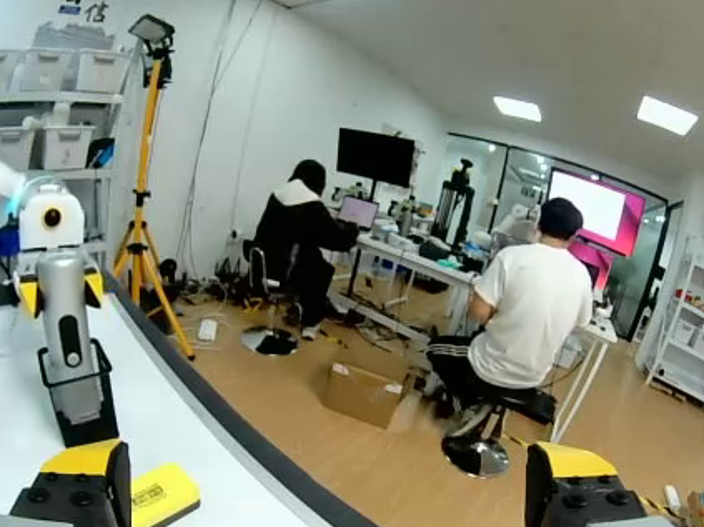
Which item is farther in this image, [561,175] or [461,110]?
[461,110]

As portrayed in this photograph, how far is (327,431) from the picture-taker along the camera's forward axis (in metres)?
1.473

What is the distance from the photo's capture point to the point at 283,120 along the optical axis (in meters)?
3.051

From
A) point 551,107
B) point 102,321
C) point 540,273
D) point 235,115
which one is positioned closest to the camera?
point 102,321

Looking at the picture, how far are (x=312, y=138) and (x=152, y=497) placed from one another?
3.523m

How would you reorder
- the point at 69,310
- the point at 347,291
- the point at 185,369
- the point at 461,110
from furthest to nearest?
the point at 461,110 > the point at 347,291 > the point at 185,369 > the point at 69,310

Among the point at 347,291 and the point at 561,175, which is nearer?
the point at 561,175

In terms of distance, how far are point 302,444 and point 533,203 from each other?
5.260 metres

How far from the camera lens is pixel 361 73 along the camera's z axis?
368.1 cm

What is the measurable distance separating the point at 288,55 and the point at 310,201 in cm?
193.6

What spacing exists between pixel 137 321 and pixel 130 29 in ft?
5.378

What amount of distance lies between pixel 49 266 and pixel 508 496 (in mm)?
1724

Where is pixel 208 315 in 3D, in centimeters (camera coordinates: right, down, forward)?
(-100.1, 35.0, 229.7)

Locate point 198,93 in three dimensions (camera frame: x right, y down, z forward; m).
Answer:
(-1.137, -1.333, 2.287)

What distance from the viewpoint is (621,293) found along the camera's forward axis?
4308 millimetres

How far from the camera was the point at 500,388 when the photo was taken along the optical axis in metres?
1.357

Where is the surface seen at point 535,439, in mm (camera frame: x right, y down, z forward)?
(1088, 986, 1650)

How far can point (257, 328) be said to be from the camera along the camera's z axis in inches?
88.98

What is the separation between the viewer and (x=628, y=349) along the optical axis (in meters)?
3.689

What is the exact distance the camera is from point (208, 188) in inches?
104.00

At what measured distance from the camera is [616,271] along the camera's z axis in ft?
14.320

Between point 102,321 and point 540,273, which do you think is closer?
point 102,321

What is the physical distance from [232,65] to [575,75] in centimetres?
309.2
